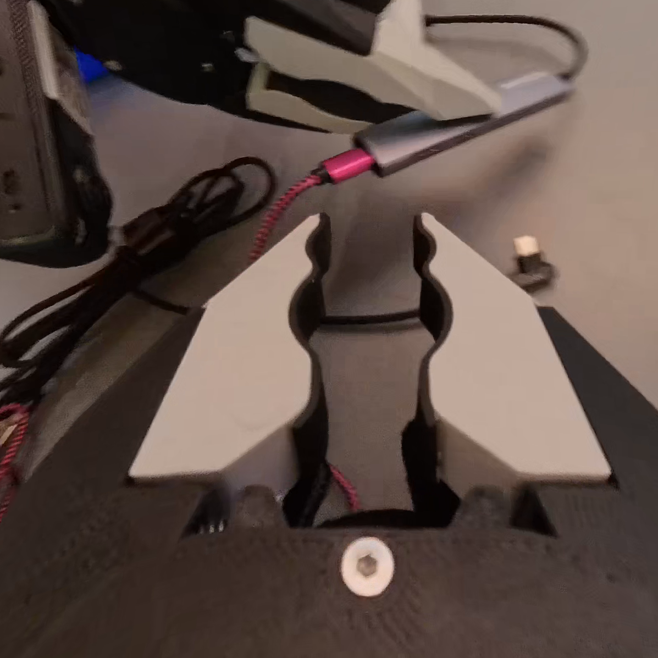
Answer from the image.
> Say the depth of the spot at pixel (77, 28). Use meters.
Roughly 0.150 m.
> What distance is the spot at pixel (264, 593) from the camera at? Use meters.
Roughly 0.053 m.
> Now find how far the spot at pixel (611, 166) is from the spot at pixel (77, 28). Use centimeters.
Roughly 22.5 cm.
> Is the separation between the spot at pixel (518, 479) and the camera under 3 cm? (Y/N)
N.
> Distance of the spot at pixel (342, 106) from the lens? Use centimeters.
Roughly 17.8 cm.
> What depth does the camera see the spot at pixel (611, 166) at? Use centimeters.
Roughly 18.5 cm.
